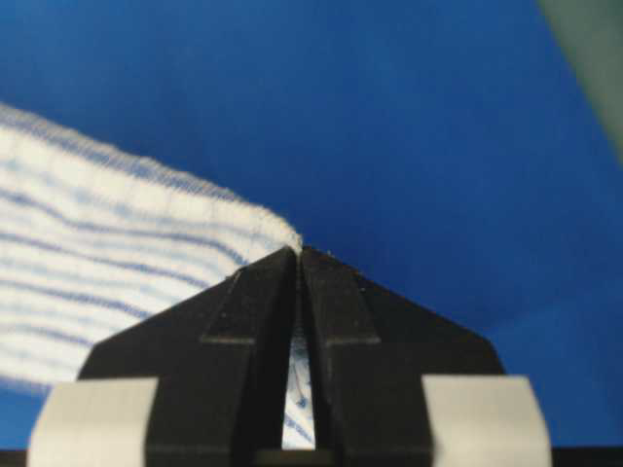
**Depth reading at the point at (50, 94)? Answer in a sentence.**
The camera is 32.9 centimetres from the point at (50, 94).

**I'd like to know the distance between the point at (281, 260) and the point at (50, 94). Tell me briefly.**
About 24.5 centimetres apart.

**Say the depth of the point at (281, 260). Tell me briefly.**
About 13.7 centimetres from the camera.

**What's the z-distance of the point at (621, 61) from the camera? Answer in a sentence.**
That's 33.2 centimetres.

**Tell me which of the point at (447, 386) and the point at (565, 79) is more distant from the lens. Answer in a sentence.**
My answer is the point at (565, 79).

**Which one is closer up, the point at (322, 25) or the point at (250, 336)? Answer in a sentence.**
The point at (250, 336) is in front.

